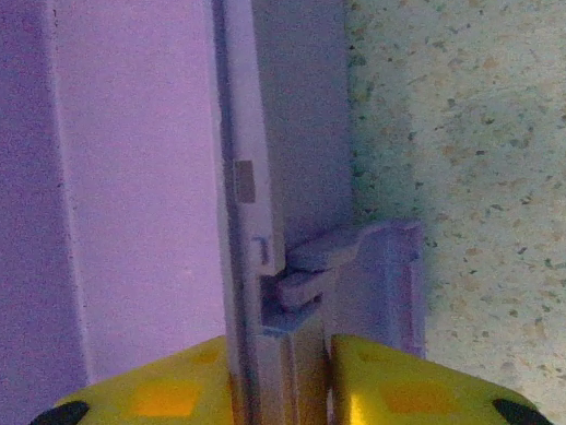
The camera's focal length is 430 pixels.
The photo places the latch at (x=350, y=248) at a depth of 85 millimeters.
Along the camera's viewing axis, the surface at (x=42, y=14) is 184 millimeters out.
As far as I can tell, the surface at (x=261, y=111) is 66 millimeters from the camera.
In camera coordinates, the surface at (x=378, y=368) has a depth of 74 millimeters.
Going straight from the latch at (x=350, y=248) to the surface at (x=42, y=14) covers 183 millimeters.
